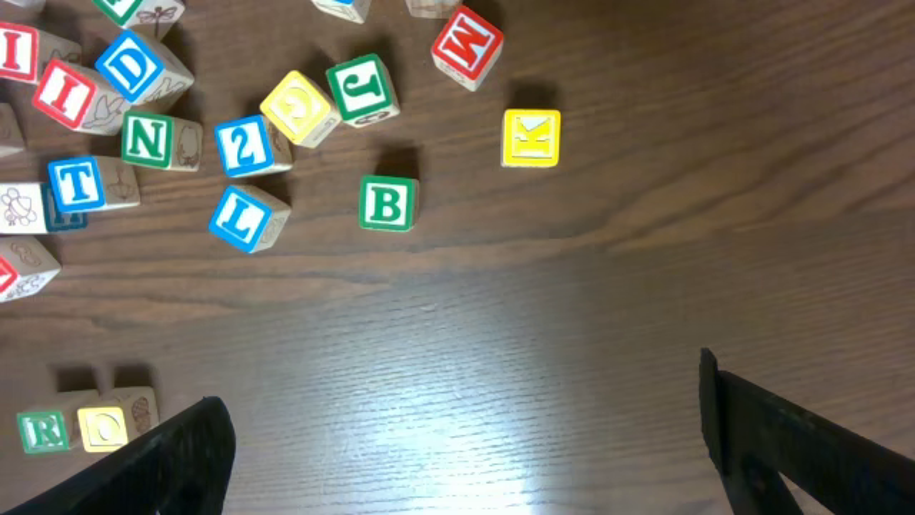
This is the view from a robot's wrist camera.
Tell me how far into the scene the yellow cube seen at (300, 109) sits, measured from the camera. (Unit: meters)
About 0.26 meters.

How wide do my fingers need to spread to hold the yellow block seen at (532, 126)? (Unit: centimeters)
About 3 centimeters.

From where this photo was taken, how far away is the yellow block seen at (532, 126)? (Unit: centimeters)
About 25 centimeters.

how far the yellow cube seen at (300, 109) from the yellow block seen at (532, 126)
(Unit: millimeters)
About 129 millimeters.

